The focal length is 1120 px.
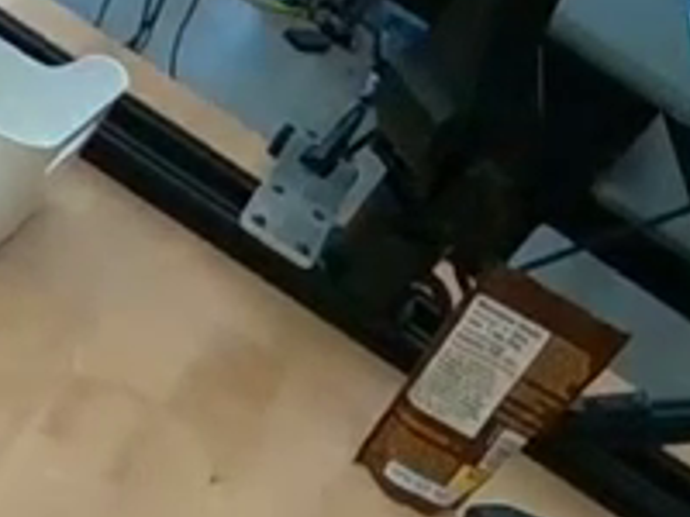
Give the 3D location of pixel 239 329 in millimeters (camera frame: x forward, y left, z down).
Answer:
(612, 58, 38)

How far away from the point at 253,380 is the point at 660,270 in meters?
0.491

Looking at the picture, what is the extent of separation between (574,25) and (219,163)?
34.5 cm

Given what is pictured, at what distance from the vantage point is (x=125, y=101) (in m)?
0.698

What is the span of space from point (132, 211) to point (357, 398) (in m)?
0.164

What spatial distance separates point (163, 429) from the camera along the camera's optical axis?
0.505 m

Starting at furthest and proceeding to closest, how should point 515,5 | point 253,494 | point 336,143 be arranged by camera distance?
1. point 336,143
2. point 515,5
3. point 253,494

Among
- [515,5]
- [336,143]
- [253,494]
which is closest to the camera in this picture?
[253,494]

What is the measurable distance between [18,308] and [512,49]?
0.279m

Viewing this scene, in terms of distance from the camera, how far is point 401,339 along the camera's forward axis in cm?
67.7

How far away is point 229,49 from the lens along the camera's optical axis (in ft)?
10.527

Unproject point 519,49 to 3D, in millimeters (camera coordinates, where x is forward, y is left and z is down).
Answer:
(610, -81, -102)

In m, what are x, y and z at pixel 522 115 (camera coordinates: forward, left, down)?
(0.626, -0.085, -0.072)

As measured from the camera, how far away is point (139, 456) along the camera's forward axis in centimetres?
48.0

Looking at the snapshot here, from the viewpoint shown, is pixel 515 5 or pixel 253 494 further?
pixel 515 5

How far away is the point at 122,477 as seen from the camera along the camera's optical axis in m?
0.462

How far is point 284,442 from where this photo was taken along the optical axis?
1.821 ft

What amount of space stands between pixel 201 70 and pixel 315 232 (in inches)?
92.98

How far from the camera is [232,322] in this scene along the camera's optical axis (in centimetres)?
61.3

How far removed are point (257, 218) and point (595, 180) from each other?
37.8 cm

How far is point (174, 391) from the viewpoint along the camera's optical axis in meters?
0.533

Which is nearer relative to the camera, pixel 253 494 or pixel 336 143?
pixel 253 494
